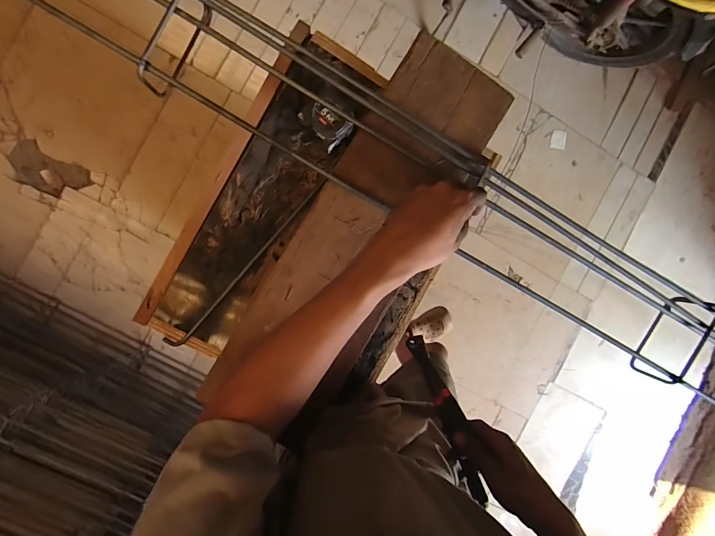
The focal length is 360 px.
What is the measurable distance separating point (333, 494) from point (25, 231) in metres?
1.58

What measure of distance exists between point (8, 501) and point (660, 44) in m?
2.33

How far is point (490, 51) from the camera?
1.53 m

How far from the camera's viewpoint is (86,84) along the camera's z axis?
1.29 metres

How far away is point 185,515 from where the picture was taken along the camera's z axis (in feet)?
0.76

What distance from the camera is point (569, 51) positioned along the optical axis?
1.49 m

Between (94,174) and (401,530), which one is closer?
(401,530)

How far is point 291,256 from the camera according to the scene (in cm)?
39.3

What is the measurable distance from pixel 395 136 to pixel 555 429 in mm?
1815

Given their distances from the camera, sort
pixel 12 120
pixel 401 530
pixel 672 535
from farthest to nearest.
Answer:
pixel 672 535, pixel 12 120, pixel 401 530

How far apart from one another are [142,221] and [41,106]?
515mm

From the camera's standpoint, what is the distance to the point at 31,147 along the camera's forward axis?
51.17 inches

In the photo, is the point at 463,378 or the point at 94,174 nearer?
the point at 94,174

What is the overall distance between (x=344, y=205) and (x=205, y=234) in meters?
0.25

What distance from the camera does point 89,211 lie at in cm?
133.3

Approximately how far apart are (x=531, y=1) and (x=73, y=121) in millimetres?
1700

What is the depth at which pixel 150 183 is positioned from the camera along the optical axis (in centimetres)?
135.0

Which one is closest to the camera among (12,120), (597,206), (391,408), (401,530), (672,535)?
(401,530)

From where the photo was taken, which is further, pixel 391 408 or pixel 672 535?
pixel 672 535

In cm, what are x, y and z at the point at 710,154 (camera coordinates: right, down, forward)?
(176.2, -56.7, 179.8)

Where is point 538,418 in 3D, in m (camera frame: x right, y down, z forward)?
(0.830, 0.691, 1.649)

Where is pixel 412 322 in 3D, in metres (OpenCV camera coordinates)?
(0.213, 0.211, 1.381)

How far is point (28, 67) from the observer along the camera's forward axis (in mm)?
1267
